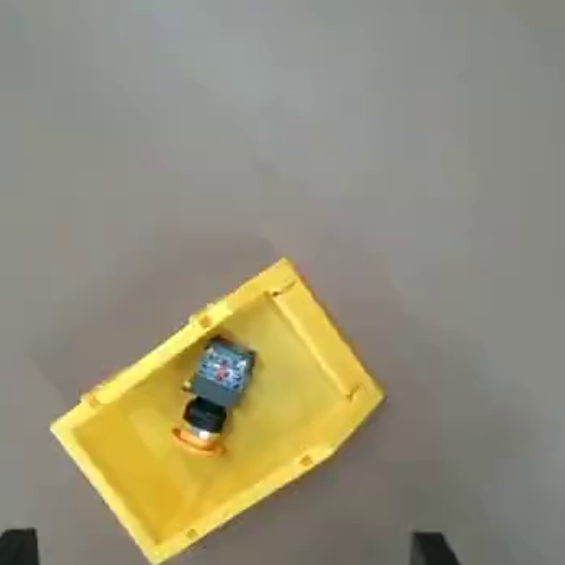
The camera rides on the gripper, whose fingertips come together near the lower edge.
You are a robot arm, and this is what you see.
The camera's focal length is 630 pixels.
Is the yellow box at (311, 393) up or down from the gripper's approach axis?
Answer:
For pointing at the yellow box at (311, 393), the required vertical shift in the gripper's frame is down.
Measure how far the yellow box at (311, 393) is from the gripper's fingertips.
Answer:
Measured from the fingertips, the yellow box is 0.295 m away.
